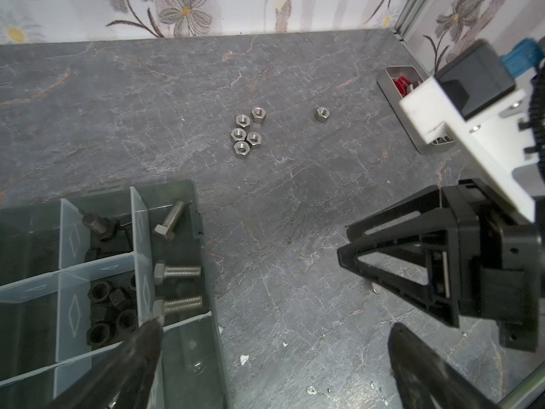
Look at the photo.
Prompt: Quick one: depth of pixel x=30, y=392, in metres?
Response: About 0.221 m.

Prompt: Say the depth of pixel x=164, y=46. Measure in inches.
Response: About 17.1 in.

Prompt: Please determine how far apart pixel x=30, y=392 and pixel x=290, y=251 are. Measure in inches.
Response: About 11.6 in.

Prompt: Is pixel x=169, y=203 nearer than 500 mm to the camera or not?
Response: Yes.

